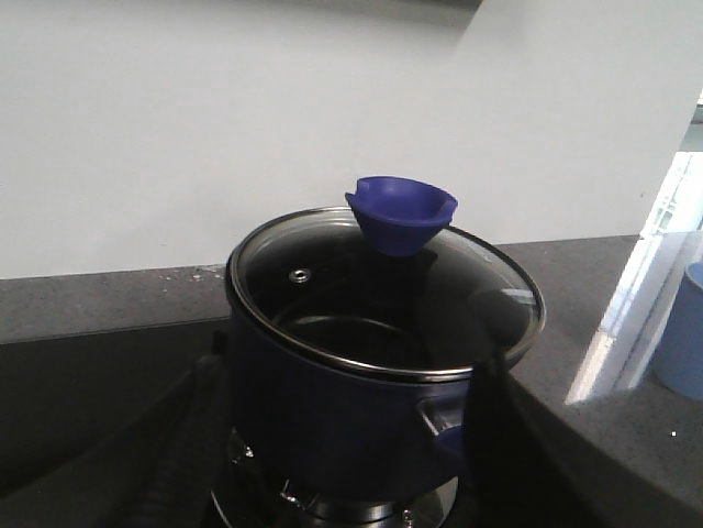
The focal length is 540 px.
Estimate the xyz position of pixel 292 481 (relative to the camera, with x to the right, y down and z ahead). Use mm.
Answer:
(-29, 118, 269)

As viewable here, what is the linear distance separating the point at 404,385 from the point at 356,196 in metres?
0.099

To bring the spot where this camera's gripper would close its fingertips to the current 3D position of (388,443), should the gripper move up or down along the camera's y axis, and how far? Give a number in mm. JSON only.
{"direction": "down", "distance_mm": 58}

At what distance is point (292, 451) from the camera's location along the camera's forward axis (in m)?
0.260

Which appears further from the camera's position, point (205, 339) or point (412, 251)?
point (205, 339)

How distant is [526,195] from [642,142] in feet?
0.534

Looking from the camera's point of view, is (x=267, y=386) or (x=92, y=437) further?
(x=92, y=437)

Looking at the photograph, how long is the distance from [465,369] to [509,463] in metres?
0.144

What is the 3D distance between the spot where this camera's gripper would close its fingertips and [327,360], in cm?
11.4

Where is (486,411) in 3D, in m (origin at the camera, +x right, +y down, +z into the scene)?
(0.025, 0.031, 0.100)

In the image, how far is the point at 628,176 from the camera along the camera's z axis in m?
0.700

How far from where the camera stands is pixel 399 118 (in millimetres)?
549

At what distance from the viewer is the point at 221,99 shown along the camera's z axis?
0.474m

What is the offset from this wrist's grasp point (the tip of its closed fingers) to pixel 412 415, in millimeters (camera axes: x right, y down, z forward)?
(27, 43, 121)

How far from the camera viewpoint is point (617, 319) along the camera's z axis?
57.1 centimetres

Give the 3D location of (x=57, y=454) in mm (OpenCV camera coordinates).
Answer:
(-182, 131, 338)

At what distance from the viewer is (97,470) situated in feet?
0.229

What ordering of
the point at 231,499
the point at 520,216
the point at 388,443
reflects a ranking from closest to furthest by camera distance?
the point at 388,443 → the point at 231,499 → the point at 520,216

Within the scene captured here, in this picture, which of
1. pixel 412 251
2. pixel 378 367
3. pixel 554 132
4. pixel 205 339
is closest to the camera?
pixel 378 367

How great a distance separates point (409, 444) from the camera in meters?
0.246

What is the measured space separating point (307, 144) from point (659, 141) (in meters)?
0.461

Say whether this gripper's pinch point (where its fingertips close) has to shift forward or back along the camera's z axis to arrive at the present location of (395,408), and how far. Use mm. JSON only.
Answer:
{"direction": "forward", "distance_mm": 119}

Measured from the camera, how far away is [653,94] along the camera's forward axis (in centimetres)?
64.6

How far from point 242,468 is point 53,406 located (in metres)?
0.141

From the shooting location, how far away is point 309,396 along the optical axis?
9.53 inches

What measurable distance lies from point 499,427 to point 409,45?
47.9cm

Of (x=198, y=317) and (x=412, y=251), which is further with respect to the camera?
(x=198, y=317)
